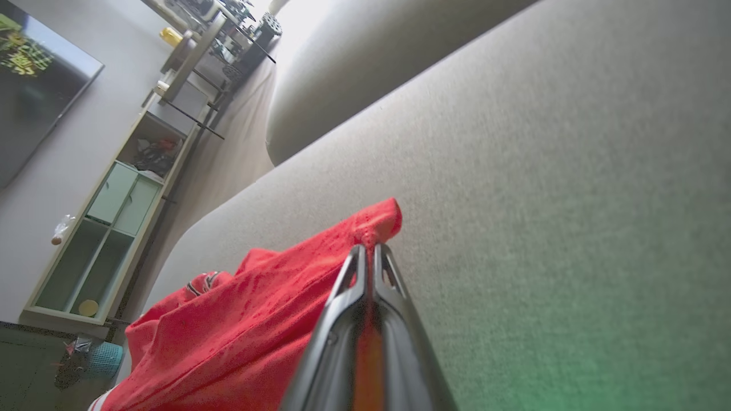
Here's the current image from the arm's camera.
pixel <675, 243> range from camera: 9 cm
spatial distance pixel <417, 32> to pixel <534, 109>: 29 cm
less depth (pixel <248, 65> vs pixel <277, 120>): pixel <277, 120>
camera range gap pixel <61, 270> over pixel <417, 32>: 124 cm
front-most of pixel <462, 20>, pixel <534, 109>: pixel <534, 109>
